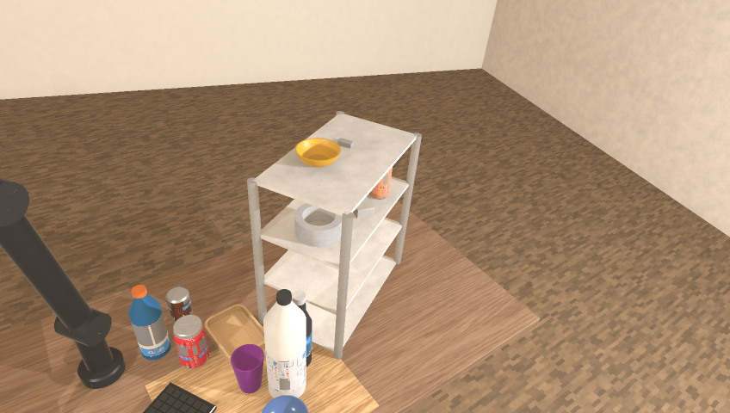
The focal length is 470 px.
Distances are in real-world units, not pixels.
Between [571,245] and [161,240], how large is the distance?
7.431 ft

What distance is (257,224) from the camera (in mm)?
1047

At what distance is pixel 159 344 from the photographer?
111.8 centimetres

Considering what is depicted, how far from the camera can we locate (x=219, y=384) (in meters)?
1.099

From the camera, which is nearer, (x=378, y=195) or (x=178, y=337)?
(x=178, y=337)

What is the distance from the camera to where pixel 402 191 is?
4.138 feet

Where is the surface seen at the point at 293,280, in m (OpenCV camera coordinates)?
(-0.180, 0.184, 1.171)

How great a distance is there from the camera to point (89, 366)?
1.046 m

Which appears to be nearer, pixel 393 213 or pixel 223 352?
pixel 223 352

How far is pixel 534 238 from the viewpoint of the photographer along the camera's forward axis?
2.714 meters

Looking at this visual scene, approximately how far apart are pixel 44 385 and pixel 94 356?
0.158 metres

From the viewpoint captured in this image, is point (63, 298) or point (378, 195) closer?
point (63, 298)

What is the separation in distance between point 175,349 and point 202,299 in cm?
16.7

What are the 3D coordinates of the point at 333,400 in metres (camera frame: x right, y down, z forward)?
(-0.073, 0.451, 1.088)

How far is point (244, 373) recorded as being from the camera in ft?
3.355

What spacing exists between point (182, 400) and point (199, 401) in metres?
0.036

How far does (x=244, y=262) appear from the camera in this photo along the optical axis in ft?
4.686

